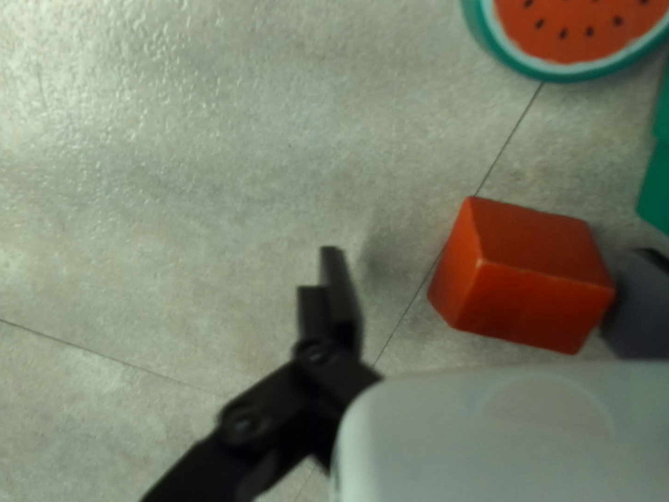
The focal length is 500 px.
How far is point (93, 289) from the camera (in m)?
0.196
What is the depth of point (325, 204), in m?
0.169
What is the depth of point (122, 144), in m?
0.167
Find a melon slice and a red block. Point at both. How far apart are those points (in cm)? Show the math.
Melon slice: at (582, 23), depth ≈ 11.9 cm
Red block: at (525, 277), depth ≈ 13.9 cm
Difference in the image plane ≈ 6.2 cm
Depth difference = 13.9 - 11.9 = 2.0 cm
Total distance = √(difference in the image plane² + depth difference²) = √(6.2² + 2.0²) = 6.5 cm
